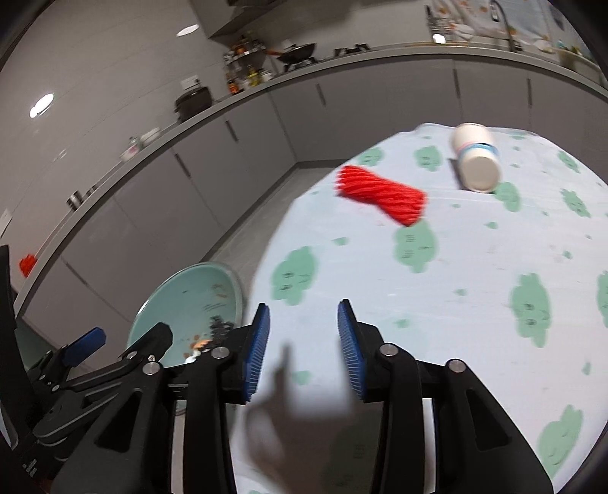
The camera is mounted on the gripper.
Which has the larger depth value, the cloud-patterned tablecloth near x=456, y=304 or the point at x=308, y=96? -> the point at x=308, y=96
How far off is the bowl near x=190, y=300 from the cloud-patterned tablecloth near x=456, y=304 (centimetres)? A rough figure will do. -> 37 cm
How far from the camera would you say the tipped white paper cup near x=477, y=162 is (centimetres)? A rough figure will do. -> 20 cm
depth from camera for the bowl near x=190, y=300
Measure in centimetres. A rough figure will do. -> 35 cm
